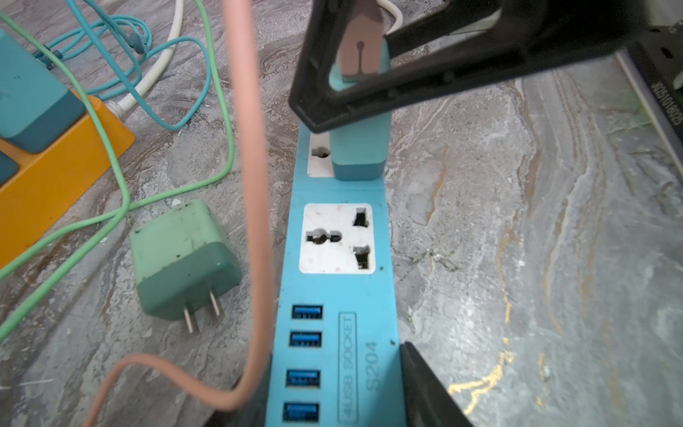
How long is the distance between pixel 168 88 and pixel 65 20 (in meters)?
0.214

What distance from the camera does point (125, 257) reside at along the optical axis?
14.0 cm

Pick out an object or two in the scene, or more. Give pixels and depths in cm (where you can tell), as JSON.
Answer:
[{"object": "blue strip", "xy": [333, 292], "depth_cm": 9.7}, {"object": "pink plug", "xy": [256, 214]}, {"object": "loose green charger", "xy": [180, 259], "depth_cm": 11.0}]

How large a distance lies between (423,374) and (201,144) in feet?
0.632

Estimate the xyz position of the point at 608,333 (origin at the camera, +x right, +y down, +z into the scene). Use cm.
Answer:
(13.2, 5.2, 11.5)

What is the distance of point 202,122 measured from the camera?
19.2cm

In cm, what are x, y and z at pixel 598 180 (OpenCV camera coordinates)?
(17.1, -2.3, 15.6)

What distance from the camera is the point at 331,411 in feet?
0.259

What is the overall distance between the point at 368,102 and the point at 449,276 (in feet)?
0.323

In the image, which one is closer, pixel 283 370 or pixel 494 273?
pixel 283 370

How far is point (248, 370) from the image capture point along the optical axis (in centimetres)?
7.6

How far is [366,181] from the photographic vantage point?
12.3 cm

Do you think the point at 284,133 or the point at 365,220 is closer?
the point at 365,220

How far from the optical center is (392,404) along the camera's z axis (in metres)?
0.080

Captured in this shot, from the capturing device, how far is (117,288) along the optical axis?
0.132m

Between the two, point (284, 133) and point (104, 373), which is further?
point (284, 133)

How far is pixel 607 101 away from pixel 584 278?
156mm

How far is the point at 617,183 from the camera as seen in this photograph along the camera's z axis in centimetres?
15.4
